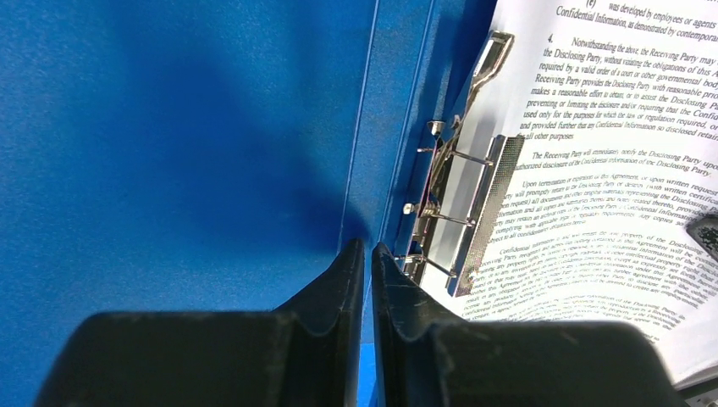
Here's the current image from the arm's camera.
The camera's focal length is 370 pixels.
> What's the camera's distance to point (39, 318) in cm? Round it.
12 cm
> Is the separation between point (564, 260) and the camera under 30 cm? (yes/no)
yes
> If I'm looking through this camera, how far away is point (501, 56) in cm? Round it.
12 cm
